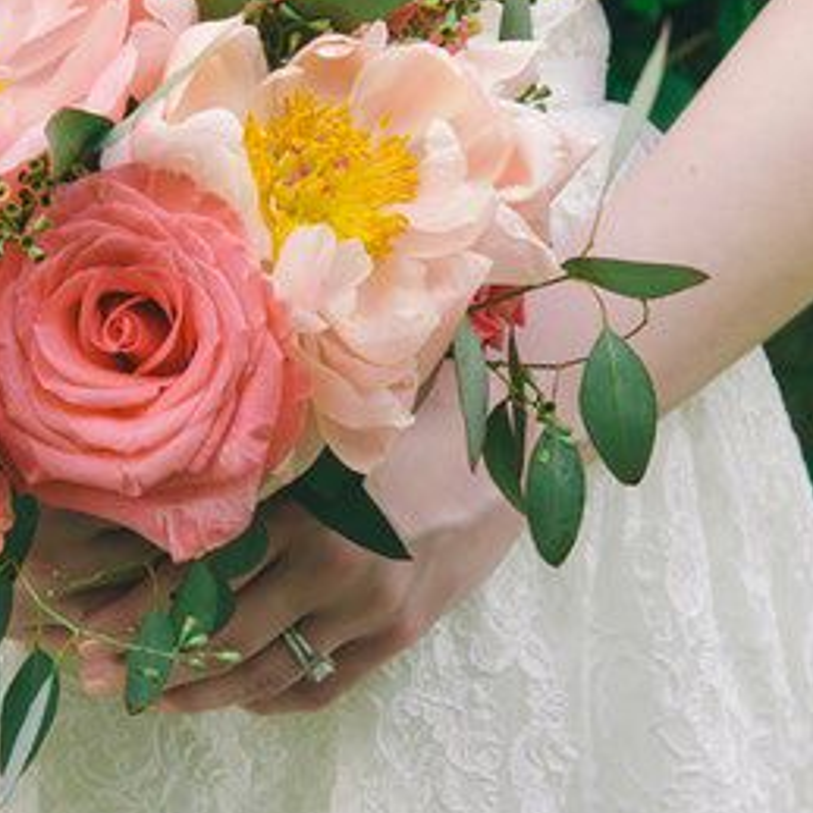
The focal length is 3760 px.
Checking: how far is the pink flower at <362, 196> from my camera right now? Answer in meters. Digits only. 0.925
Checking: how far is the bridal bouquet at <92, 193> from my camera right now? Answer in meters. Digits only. 0.914
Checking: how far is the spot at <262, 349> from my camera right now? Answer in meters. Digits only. 0.897
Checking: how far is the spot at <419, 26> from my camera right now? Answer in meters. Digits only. 0.974
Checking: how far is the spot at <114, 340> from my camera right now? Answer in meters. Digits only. 0.908
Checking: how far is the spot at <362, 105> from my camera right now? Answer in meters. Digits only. 0.933
